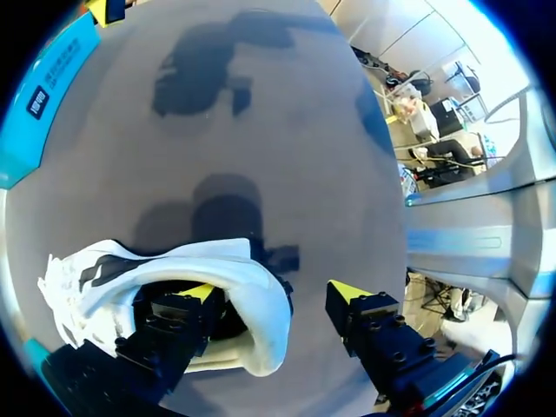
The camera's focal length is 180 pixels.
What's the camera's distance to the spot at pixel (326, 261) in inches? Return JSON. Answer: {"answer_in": 8.0}
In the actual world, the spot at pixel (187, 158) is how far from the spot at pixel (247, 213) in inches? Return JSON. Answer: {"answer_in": 3.5}
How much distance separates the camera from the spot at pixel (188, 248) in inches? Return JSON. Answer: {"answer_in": 6.2}
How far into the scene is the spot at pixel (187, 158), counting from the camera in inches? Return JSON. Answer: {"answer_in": 6.8}
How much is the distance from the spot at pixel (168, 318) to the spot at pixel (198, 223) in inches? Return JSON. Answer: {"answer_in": 4.8}
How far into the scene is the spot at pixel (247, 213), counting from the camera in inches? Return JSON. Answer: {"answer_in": 7.3}
